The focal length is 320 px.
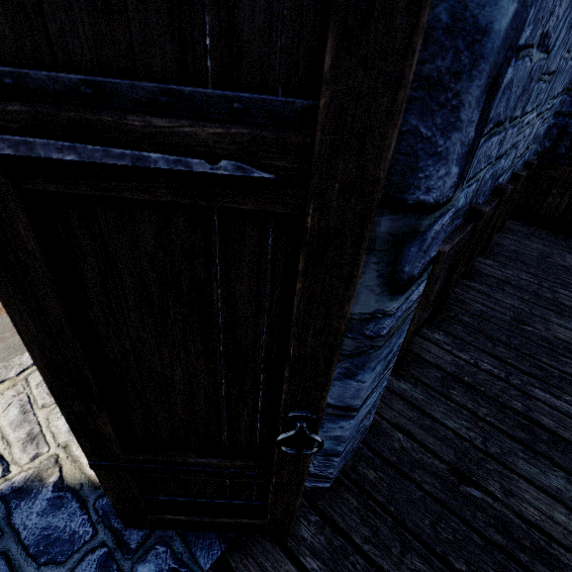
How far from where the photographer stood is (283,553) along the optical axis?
158 centimetres

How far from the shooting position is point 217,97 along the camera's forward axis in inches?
20.6

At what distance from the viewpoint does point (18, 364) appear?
2.31m

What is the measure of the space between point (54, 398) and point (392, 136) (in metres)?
1.15

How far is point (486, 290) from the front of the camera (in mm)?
3643

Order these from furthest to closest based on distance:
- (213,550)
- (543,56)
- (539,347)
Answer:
(539,347)
(543,56)
(213,550)

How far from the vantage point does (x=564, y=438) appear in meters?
2.21

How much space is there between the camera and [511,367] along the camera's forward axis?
2694mm

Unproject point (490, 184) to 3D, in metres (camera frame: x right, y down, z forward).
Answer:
(1.91, -0.95, 2.90)

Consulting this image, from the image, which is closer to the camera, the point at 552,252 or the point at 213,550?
the point at 213,550

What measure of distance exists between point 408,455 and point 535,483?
0.78 m

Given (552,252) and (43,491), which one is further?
(552,252)

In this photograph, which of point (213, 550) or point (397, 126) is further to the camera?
point (213, 550)

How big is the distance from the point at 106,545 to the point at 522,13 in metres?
2.41

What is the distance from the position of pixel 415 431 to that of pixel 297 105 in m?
2.24

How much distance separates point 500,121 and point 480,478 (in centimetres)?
227

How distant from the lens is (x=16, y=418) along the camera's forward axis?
2000 millimetres

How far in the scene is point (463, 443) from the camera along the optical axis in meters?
2.10

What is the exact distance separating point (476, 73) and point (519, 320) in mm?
3454

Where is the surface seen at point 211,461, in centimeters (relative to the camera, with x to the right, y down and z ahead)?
(-28, 65, 120)

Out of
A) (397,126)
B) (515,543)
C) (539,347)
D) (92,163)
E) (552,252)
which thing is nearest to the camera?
(397,126)

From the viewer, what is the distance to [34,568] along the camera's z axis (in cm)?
146

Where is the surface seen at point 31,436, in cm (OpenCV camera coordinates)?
(-151, 89, 192)
